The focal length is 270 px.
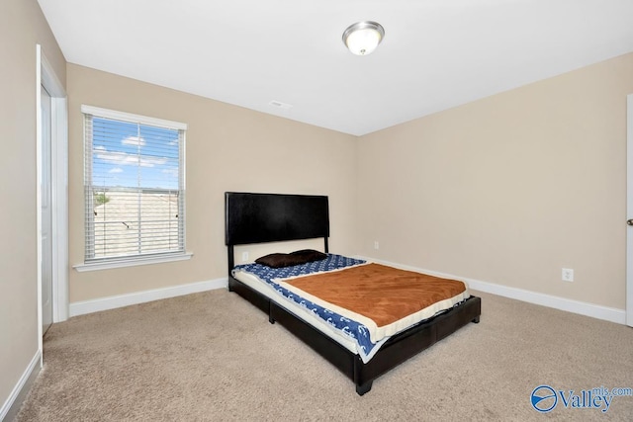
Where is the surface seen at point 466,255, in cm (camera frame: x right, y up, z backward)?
(196, -58, -353)

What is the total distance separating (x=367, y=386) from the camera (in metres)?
1.55

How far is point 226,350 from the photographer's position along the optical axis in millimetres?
2002

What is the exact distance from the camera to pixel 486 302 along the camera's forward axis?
9.62 feet

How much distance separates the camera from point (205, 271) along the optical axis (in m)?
3.35

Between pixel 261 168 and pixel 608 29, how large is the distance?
11.7 ft

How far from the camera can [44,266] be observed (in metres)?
2.25

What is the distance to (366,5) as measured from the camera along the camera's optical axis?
6.02 feet

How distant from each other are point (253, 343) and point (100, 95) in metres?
2.83

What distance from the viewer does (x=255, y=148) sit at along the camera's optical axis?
12.4ft

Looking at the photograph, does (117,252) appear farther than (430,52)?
Yes

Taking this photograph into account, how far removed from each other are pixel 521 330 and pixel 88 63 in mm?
4652

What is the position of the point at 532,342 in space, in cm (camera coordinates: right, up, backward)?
(169, -103, -211)

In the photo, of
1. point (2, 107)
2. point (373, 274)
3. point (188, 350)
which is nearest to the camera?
point (2, 107)

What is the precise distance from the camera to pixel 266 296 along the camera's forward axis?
2588 mm

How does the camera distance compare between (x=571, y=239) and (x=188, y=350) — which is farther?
(x=571, y=239)

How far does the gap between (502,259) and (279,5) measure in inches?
135

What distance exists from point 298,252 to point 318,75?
2.17m

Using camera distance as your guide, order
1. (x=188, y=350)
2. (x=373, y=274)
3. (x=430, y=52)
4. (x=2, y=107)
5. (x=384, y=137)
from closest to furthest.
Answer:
1. (x=2, y=107)
2. (x=188, y=350)
3. (x=430, y=52)
4. (x=373, y=274)
5. (x=384, y=137)

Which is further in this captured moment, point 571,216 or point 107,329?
point 571,216

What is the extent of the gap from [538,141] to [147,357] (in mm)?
4123

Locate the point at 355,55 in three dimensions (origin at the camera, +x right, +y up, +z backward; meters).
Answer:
(0.35, 1.41, -2.45)

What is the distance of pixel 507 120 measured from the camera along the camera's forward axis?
3.12 meters
